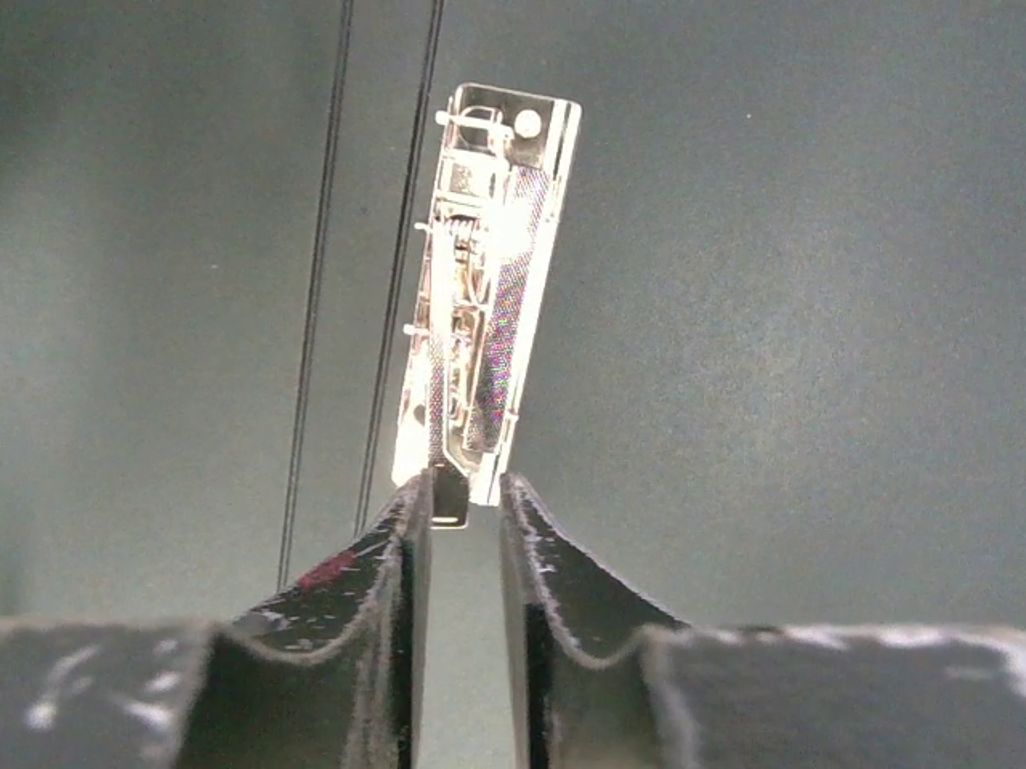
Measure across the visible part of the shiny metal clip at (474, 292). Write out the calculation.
Actual size: about 3.0 cm
Edge pixels: (419, 281), (540, 306)
Size in the image = sqrt((540 - 419)^2 + (306 - 281)^2) = 124 px
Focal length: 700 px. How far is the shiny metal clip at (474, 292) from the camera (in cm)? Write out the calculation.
Distance from the camera = focal length * actual size / size in the image = 700 * 3.0 / 124 = 16.9 cm
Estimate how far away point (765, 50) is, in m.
0.15
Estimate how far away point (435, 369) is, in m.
0.17
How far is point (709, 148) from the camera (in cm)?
15.5
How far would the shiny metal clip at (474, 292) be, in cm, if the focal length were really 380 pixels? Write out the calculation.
Distance from the camera = focal length * actual size / size in the image = 380 * 3.0 / 124 = 9.2 cm
